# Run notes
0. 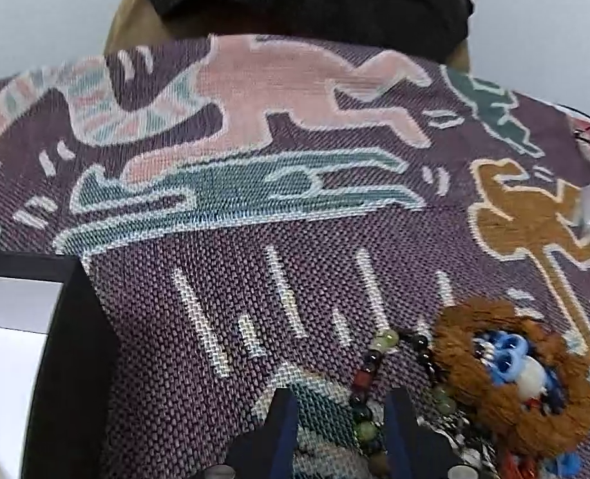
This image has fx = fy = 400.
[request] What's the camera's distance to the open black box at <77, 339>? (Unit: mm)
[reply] 114
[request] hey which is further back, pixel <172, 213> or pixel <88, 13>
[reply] pixel <88, 13>
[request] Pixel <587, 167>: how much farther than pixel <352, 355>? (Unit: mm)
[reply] 186
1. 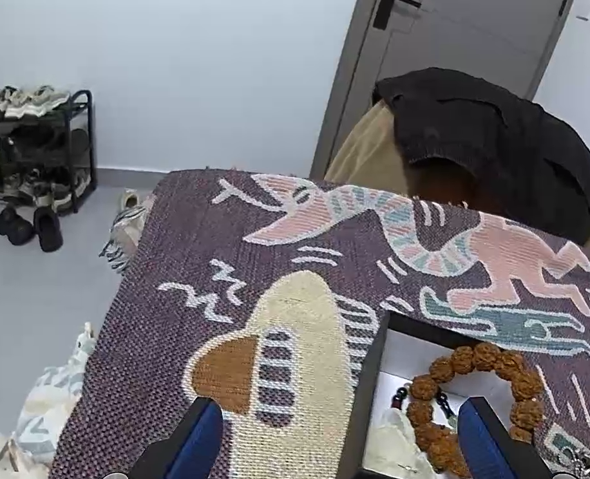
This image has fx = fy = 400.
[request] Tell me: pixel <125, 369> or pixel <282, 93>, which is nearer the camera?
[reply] pixel <125, 369>
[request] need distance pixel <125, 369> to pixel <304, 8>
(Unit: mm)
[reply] 1512
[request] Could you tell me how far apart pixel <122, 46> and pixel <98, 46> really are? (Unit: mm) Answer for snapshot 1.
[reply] 113
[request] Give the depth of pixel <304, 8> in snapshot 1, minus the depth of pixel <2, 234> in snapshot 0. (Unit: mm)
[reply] 1177
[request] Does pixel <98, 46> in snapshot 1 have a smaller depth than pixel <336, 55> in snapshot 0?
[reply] No
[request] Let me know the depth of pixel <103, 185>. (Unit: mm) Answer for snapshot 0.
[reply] 223
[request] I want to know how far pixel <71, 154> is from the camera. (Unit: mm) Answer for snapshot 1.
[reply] 1463
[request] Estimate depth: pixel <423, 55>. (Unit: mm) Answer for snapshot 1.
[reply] 1464
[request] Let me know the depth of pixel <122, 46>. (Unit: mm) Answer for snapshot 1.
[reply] 1397
